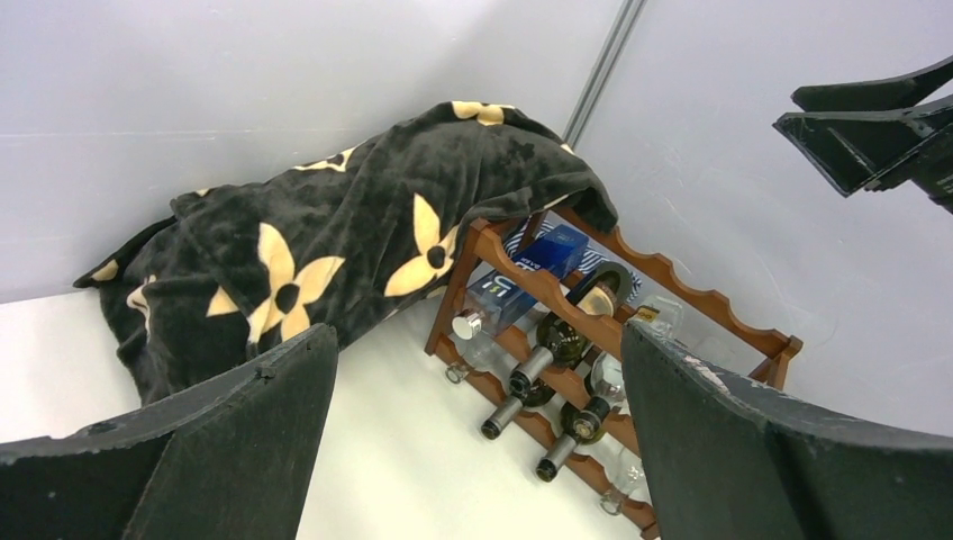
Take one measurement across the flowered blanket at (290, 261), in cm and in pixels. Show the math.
Actual span ≈ 69.1 cm
Edges: (109, 325), (580, 159)
Span in pixels = √((580 - 109)² + (325 - 159)²) = 499 px
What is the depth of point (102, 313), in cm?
66.9
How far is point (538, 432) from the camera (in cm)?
72.5
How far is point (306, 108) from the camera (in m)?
0.710
